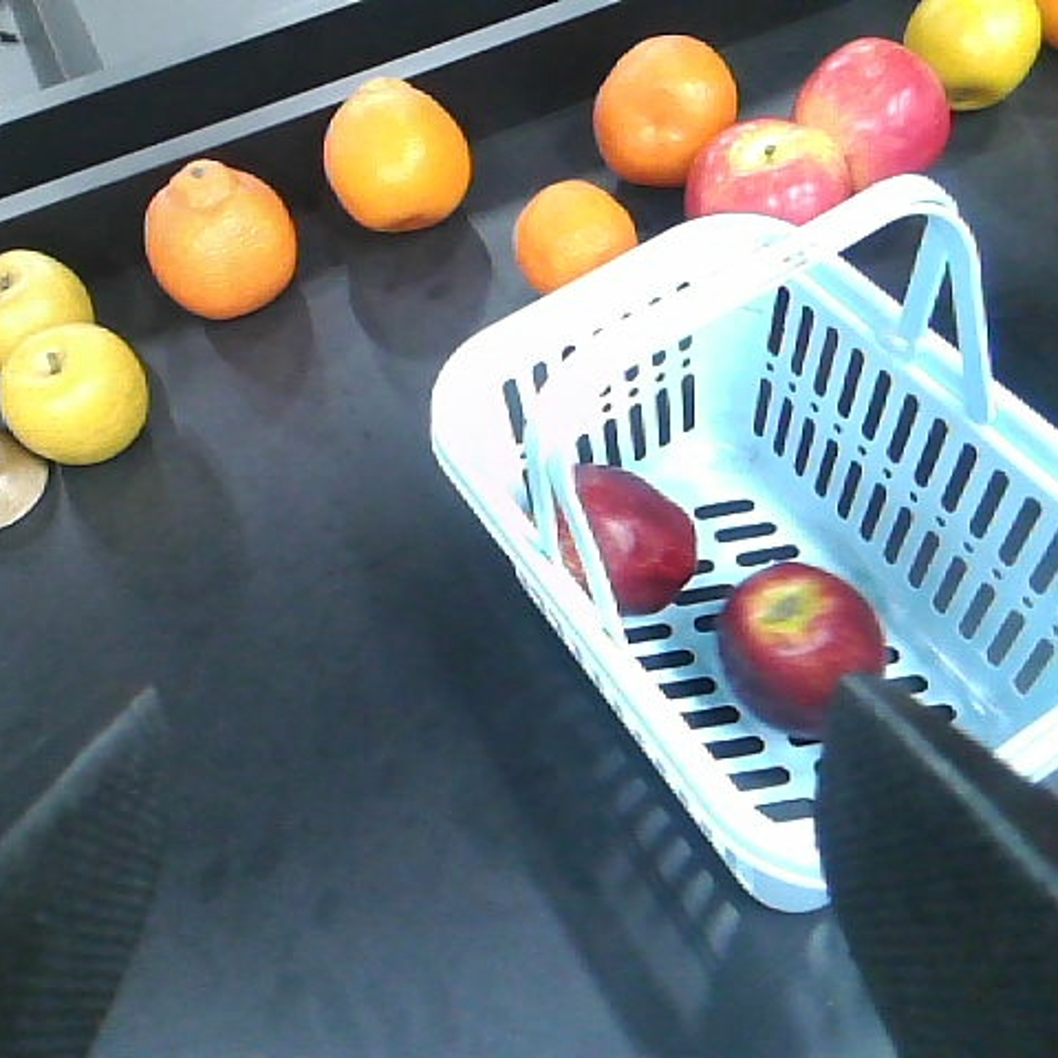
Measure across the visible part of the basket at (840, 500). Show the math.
True span ≈ 19.5 cm
Edges: (588, 673), (1002, 389)
Span in pixels = √((1002 - 588)² + (673 - 389)²) = 502 px
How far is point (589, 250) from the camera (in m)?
0.64
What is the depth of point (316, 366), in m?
0.69
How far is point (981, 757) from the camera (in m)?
0.10
